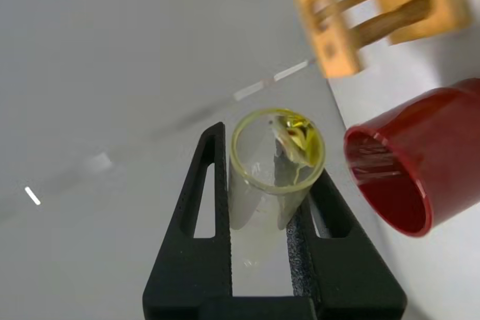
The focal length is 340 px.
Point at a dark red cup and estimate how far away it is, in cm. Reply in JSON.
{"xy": [442, 150], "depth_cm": 19.2}
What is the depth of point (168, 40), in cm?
39.0
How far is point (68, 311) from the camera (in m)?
0.418
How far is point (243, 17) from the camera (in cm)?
40.3
